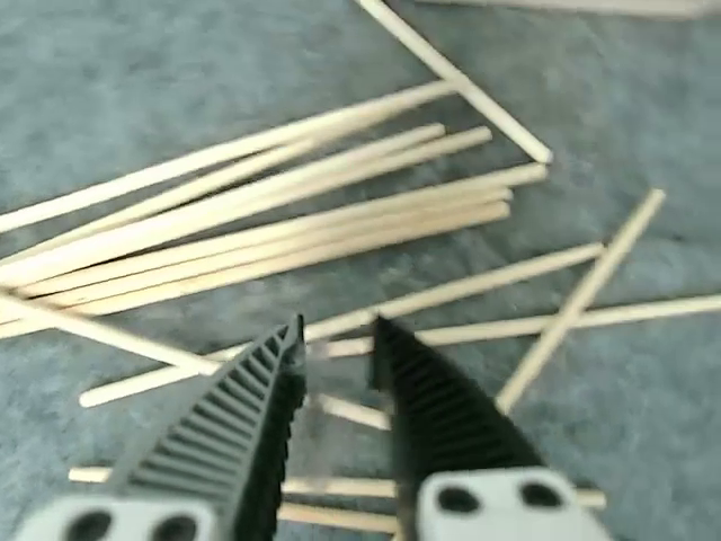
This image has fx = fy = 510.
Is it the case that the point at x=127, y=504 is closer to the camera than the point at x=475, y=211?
yes

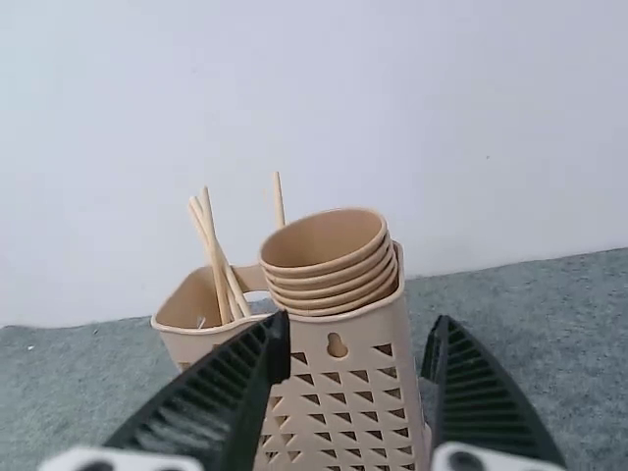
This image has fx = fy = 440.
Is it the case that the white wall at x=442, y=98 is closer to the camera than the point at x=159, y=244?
yes

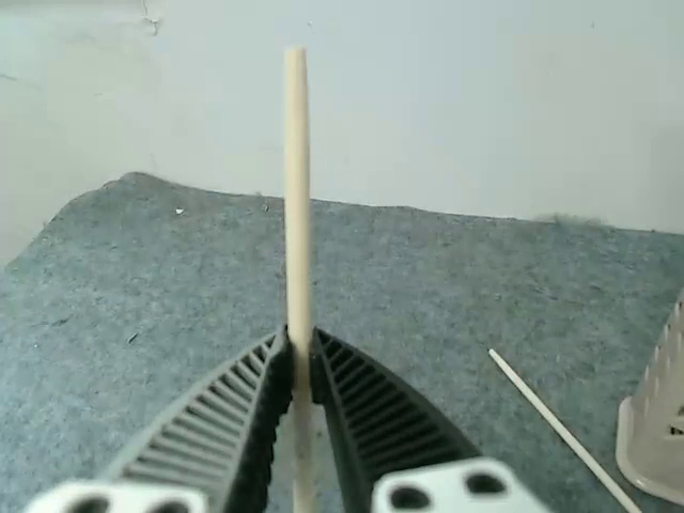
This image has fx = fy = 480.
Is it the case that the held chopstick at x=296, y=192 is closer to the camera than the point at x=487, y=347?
yes

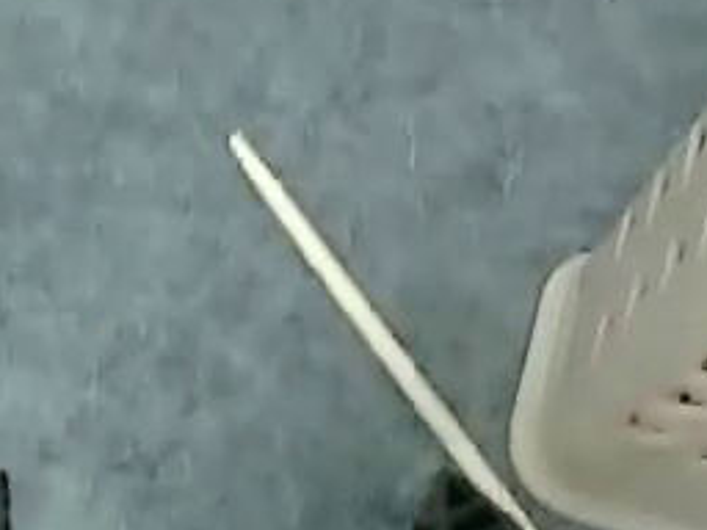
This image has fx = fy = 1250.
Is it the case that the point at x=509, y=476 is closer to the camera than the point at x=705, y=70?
yes

